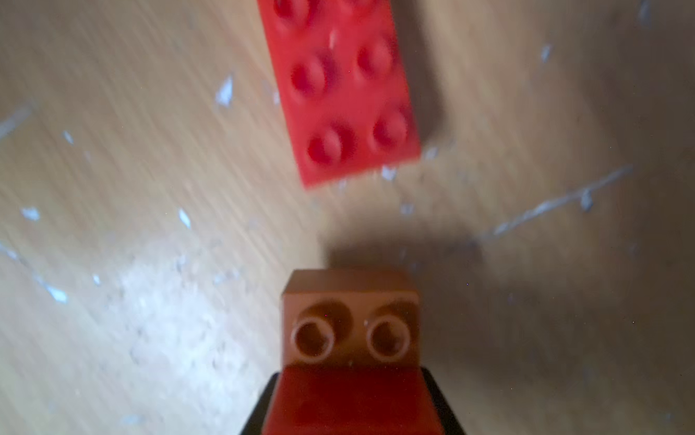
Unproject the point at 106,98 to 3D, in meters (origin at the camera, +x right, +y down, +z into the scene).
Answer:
(-0.073, -0.034, 0.102)

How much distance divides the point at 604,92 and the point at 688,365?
0.281 ft

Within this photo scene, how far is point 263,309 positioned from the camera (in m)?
0.11

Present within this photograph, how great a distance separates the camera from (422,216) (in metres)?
0.11

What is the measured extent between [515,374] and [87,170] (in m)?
0.15

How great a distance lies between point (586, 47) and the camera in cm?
10.3

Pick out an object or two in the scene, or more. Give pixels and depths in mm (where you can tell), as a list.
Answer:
- dark red brick (351, 415)
- orange-brown brick (348, 313): 84 mm

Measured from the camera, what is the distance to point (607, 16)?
0.10 metres

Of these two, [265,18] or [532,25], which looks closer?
[265,18]

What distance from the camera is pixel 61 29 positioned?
99mm

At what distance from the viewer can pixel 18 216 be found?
10.6cm

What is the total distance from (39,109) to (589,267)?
175 millimetres

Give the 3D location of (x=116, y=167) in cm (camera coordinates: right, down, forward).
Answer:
(-7.1, -1.5, 10.5)

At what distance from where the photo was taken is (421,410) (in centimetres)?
7.3

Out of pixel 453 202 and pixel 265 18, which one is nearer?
pixel 265 18

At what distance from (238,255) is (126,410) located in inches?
2.39

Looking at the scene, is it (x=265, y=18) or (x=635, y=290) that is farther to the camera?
(x=635, y=290)

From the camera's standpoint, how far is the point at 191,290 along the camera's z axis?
4.37 inches
